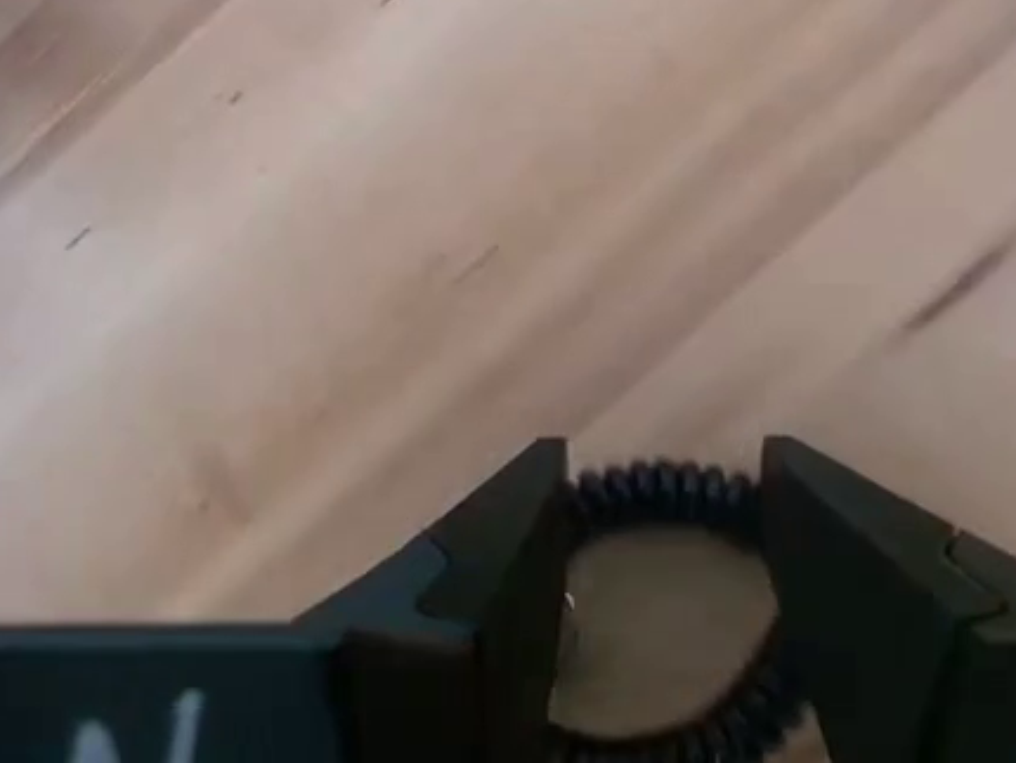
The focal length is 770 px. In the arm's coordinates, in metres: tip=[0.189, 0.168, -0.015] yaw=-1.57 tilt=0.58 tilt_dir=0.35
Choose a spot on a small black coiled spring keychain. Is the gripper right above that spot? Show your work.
Small black coiled spring keychain: pixel (660, 494)
Going straight down, the gripper lands at: (670, 479)
Gap right in the picture ≈ -0.001 m
Gap up in the picture ≈ -0.002 m
Picture right, in the arm's axes = (cos(yaw), sin(yaw)) = (cos(-1.57), sin(-1.57)) = (0.001, -1.000)
Picture up, in the arm's axes = (-sin(yaw), cos(yaw)) = (1.000, 0.001)
Move = gap right × picture right + gap up × picture up = -0.001 × (0.001, -1.000) + (-0.002) × (1.000, 0.001) = (-0.002, 0.001) m
Target = tip + move = (0.189, 0.168) + (-0.002, 0.001) = (0.187, 0.169) m
Length of the move = √((-0.002)² + 0.001²) = 0.002 m
Lined up (within 0.02 m)? 0.002 < 0.02, so yes
